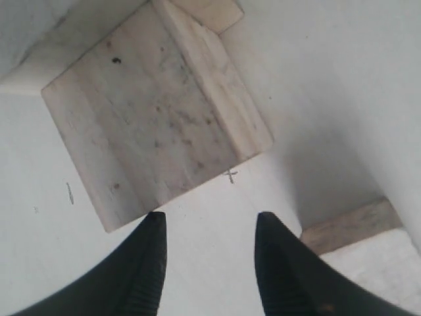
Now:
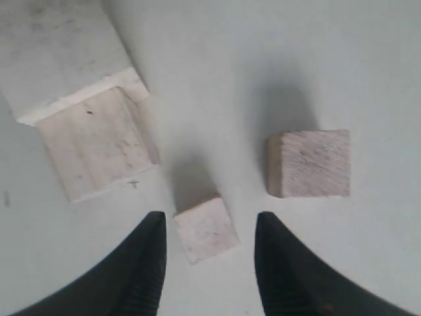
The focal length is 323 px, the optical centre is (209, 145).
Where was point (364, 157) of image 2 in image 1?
out of view
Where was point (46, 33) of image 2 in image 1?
out of view
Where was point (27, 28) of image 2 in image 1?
out of view
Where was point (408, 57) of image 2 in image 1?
out of view
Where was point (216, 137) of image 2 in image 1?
[388, 83]
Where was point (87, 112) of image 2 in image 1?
[114, 59]
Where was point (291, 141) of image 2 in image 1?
out of view
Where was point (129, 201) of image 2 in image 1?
[224, 204]
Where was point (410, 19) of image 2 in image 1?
out of view
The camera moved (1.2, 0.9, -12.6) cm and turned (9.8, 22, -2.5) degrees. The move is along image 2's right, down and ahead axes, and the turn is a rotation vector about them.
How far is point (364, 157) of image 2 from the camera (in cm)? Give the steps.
Match in image 1: out of view, so can't triangulate
Depth ≈ 28.2 cm
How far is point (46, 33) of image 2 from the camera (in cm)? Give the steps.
Match in image 1: out of view, so can't triangulate
Depth ≈ 20.5 cm
